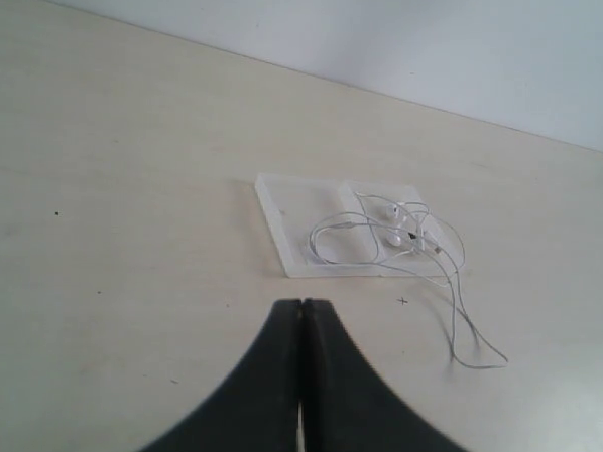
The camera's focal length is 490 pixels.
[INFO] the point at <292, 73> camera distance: 66 centimetres
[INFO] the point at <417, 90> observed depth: 75 centimetres
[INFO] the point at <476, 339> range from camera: 43 centimetres
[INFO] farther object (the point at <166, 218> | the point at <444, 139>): the point at <444, 139>
